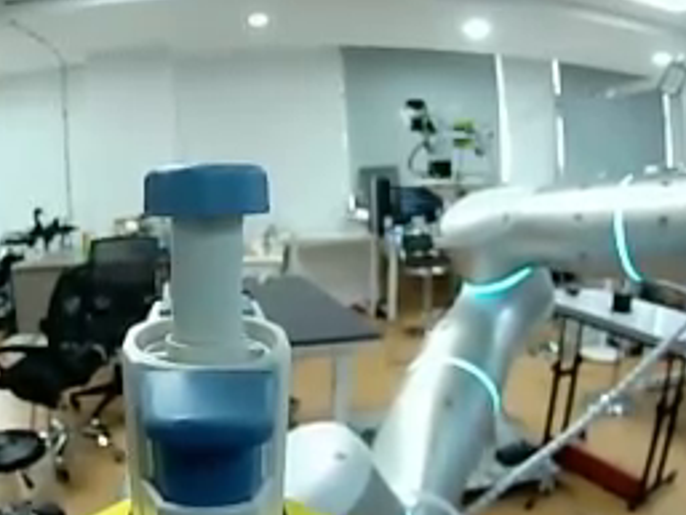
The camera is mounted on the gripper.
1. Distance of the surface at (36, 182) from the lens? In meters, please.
Around 4.774 m.
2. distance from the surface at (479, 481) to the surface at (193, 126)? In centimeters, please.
Around 394.9 cm.
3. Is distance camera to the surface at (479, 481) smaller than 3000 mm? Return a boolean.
True
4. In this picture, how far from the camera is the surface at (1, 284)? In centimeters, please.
Around 229.2 cm.
